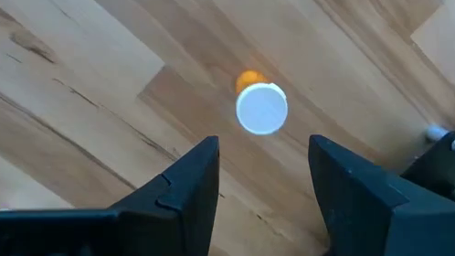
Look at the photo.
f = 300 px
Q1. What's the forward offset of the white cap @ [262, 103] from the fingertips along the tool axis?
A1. The white cap @ [262, 103]: 4.2 cm.

